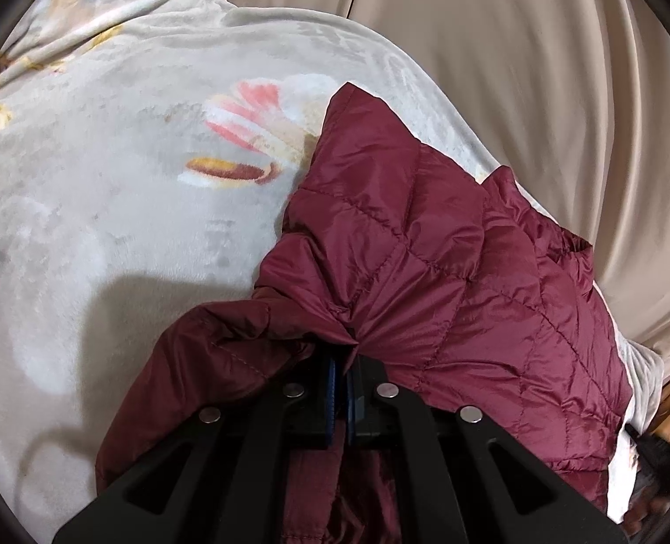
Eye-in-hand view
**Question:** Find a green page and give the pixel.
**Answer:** can't see any green page

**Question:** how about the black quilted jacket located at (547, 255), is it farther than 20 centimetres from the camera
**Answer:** not in frame

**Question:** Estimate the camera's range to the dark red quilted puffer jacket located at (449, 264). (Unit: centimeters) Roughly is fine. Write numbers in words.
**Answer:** fifteen centimetres

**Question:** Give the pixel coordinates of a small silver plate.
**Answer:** not found

